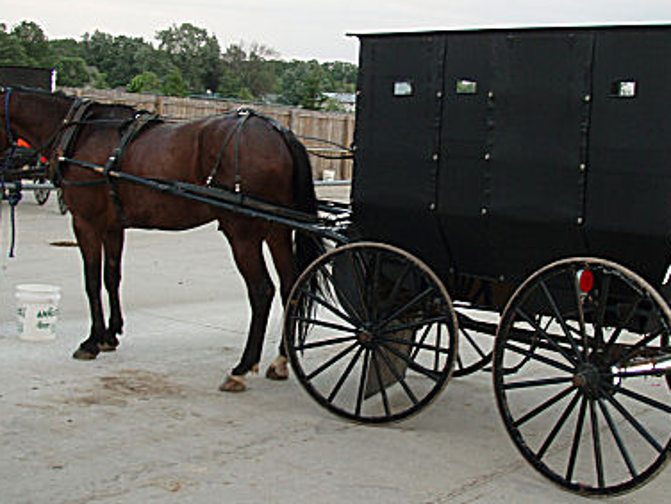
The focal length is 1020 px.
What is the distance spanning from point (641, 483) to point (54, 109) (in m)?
5.94

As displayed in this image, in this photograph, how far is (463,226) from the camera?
624 cm

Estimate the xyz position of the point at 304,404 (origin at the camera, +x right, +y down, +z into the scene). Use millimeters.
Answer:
(-221, 1086, 7267)

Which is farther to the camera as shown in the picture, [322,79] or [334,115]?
[322,79]

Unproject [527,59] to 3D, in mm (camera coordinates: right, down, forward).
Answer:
(1115, -1115, 5856)

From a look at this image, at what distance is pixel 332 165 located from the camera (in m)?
33.4

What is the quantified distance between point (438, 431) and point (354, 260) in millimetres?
1281

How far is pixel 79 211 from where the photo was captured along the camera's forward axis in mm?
8355

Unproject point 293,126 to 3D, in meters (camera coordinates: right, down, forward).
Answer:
(-1.34, -4.02, 32.44)

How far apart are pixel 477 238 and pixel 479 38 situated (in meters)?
1.21

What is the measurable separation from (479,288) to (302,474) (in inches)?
72.3

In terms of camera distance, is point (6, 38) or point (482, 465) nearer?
point (482, 465)

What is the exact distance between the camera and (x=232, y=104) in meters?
33.2

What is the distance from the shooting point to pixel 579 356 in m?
5.54

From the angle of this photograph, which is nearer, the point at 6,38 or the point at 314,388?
the point at 314,388

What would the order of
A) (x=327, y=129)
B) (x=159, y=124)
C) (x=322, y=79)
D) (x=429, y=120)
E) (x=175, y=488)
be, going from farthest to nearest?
(x=322, y=79), (x=327, y=129), (x=159, y=124), (x=429, y=120), (x=175, y=488)

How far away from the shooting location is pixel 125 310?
10666mm

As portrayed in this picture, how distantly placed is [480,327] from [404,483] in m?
1.53

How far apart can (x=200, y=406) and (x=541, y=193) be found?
9.29ft

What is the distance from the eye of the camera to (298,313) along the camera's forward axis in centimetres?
690

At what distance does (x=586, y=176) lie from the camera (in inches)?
221

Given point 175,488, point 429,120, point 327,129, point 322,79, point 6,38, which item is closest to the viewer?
point 175,488

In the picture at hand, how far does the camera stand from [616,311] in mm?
5856
